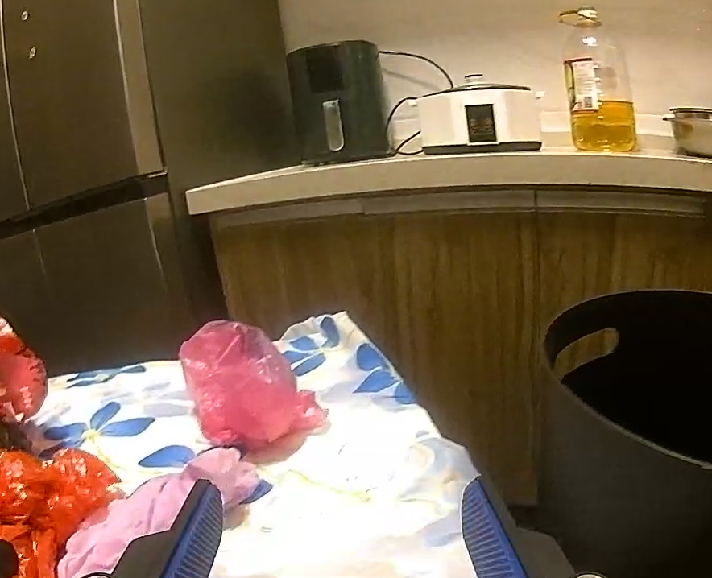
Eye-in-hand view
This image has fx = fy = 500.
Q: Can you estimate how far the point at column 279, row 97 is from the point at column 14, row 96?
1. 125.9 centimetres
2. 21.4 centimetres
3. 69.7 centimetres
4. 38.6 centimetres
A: 3
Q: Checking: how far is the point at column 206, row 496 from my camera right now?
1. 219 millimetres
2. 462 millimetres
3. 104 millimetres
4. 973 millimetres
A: 3
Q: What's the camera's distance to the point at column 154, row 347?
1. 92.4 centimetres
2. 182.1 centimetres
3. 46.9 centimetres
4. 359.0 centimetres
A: 1
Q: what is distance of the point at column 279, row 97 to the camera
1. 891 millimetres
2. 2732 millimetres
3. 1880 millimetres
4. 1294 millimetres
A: 4
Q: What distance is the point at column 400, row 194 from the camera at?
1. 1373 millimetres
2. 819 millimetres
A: 2
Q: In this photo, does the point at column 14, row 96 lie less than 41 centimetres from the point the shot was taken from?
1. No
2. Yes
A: 1
